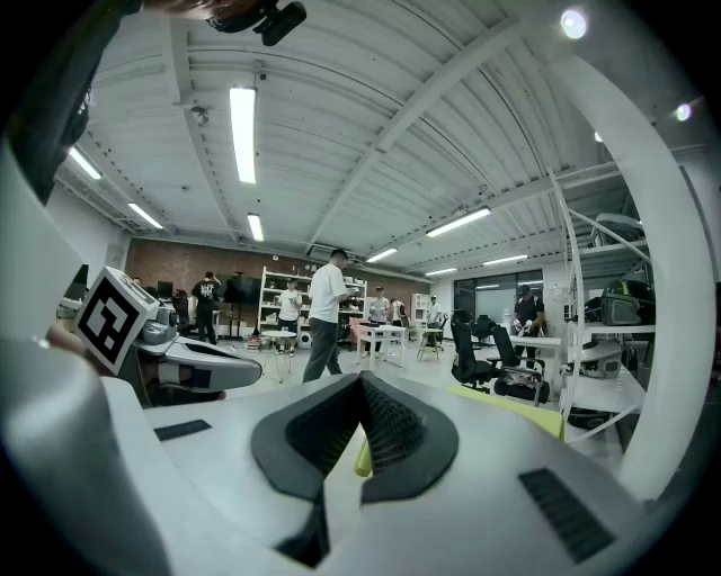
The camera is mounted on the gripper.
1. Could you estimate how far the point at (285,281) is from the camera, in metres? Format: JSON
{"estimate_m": 4.16}
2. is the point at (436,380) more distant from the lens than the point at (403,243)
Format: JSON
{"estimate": false}
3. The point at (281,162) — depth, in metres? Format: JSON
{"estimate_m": 1.78}
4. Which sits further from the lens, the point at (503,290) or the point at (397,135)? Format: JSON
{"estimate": "point at (503,290)"}
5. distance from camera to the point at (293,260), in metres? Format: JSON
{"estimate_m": 4.44}
